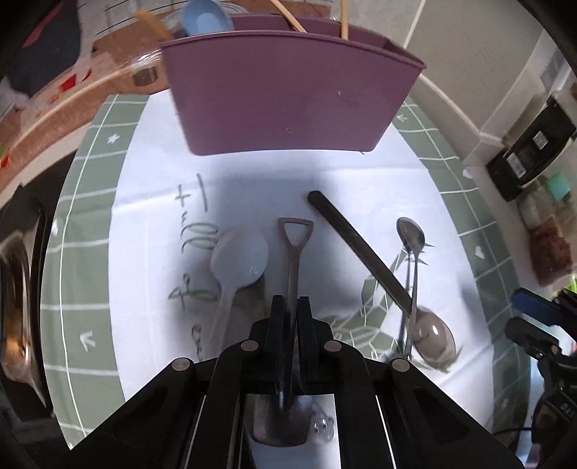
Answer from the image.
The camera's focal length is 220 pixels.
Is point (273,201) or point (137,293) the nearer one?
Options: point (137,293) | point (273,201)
point (137,293)

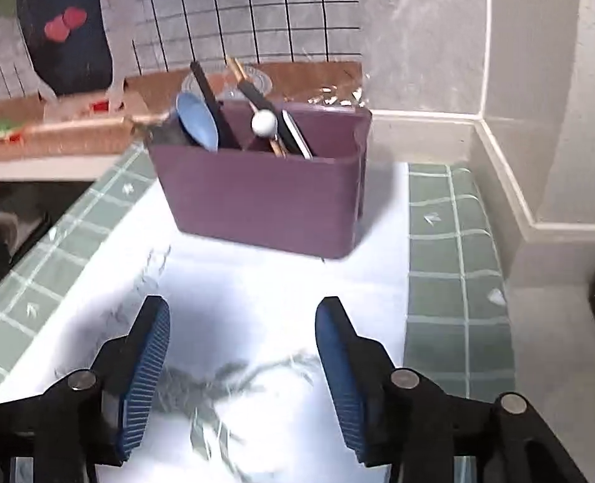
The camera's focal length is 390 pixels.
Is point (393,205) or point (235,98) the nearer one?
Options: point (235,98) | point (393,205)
point (393,205)

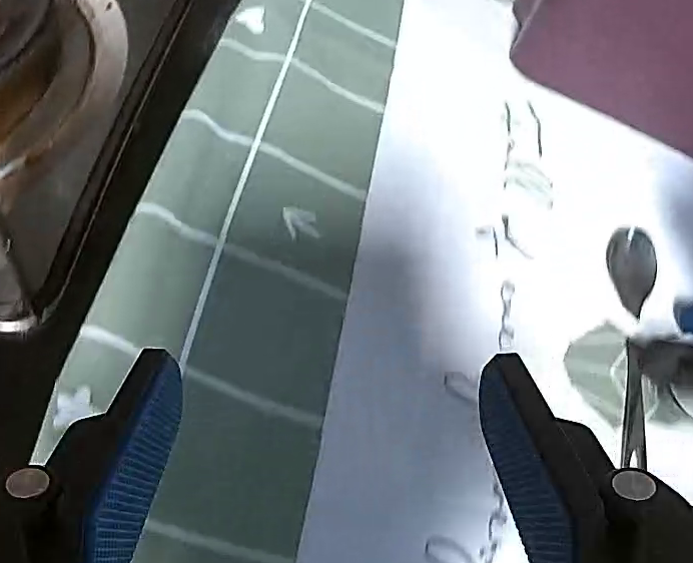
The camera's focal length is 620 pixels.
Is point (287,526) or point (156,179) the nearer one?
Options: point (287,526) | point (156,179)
point (287,526)

